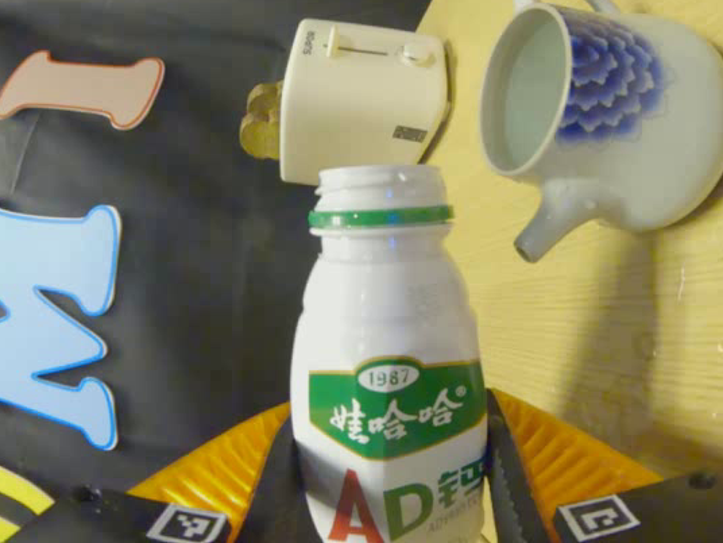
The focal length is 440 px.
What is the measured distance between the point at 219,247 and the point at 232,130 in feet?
0.598

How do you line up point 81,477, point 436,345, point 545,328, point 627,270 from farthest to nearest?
point 81,477 → point 545,328 → point 627,270 → point 436,345

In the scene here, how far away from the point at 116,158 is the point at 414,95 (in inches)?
16.27

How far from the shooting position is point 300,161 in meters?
0.426

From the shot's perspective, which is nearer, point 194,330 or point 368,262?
point 368,262

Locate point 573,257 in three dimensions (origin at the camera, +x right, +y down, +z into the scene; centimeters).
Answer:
(12.2, -0.6, 22.4)

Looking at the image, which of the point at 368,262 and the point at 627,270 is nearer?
the point at 368,262

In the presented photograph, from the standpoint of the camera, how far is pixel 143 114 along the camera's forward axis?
0.508m

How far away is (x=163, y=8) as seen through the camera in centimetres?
50.6

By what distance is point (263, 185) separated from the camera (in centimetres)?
52.9

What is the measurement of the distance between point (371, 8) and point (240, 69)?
23.0 cm

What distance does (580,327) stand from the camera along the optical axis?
21.2 centimetres

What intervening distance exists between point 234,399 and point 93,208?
0.328 m

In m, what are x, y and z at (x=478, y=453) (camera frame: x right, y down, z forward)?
(0.032, 0.060, 0.109)

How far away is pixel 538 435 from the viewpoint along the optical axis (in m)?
0.110

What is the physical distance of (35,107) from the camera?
469 millimetres

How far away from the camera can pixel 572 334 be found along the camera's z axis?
0.219 meters

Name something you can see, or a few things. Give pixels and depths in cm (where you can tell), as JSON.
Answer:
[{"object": "teapot", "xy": [606, 120]}, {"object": "toaster", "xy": [363, 100], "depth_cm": 33.5}, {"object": "bottle", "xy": [390, 384], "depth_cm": 9.9}]
